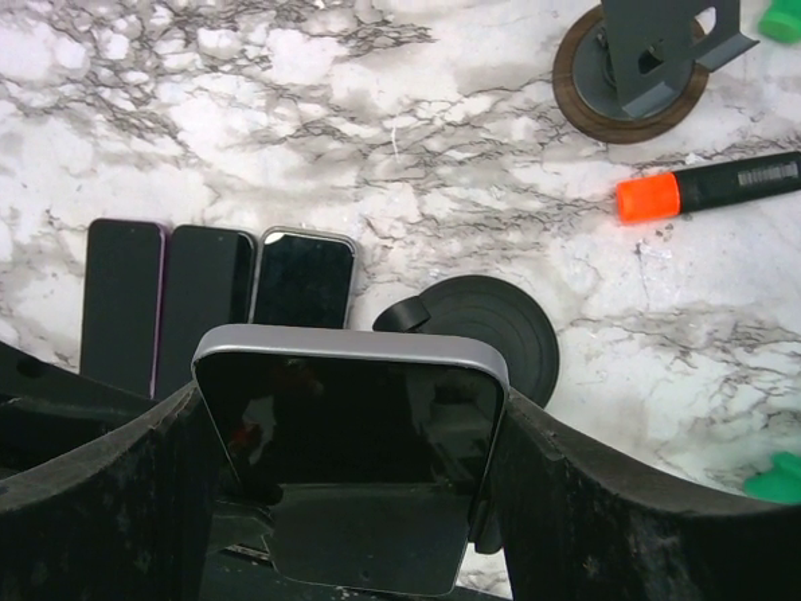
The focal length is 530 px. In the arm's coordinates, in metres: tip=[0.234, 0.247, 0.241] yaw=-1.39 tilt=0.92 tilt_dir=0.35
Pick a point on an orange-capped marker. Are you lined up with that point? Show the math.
Orange-capped marker: at (730, 182)
Where the gripper would land if it went straight down: (354, 395)
Error right in the image ≈ 0.179 m
Error up in the image ≈ 0.109 m
Image right, in the arm's axes = (cos(yaw), sin(yaw)) = (cos(-1.39), sin(-1.39)) = (0.180, -0.984)
Image up, in the arm's axes = (-sin(yaw), cos(yaw)) = (0.984, 0.180)
Move = error right × image right + error up × image up = 0.179 × (0.180, -0.984) + 0.109 × (0.984, 0.180) = (0.139, -0.157) m
New position = tip + move = (0.234, 0.247) + (0.139, -0.157) = (0.373, 0.090) m
Distance to move = √(0.139² + (-0.157)²) = 0.210 m
Lined up (within 0.02 m)? 0.210 ≥ 0.02, so no
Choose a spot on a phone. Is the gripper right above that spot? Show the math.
Phone: at (124, 265)
Where the gripper would land if it went straight down: (354, 395)
Error right in the image ≈ -0.242 m
Error up in the image ≈ 0.079 m
Image right, in the arm's axes = (cos(yaw), sin(yaw)) = (cos(-1.39), sin(-1.39)) = (0.180, -0.984)
Image up, in the arm's axes = (-sin(yaw), cos(yaw)) = (0.984, 0.180)
Move = error right × image right + error up × image up = -0.242 × (0.180, -0.984) + 0.079 × (0.984, 0.180) = (0.034, 0.252) m
New position = tip + move = (0.234, 0.247) + (0.034, 0.252) = (0.268, 0.499) m
Distance to move = √(0.034² + 0.252²) = 0.254 m
Lined up (within 0.02 m)? 0.254 ≥ 0.02, so no
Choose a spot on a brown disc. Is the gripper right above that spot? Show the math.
Brown disc: at (610, 131)
Where the gripper would land if it went straight down: (354, 395)
Error right in the image ≈ 0.115 m
Error up in the image ≈ 0.149 m
Image right, in the arm's axes = (cos(yaw), sin(yaw)) = (cos(-1.39), sin(-1.39)) = (0.180, -0.984)
Image up, in the arm's axes = (-sin(yaw), cos(yaw)) = (0.984, 0.180)
Move = error right × image right + error up × image up = 0.115 × (0.180, -0.984) + 0.149 × (0.984, 0.180) = (0.167, -0.086) m
New position = tip + move = (0.234, 0.247) + (0.167, -0.086) = (0.401, 0.161) m
Distance to move = √(0.167² + (-0.086)²) = 0.188 m
Lined up (within 0.02 m)? 0.188 ≥ 0.02, so no
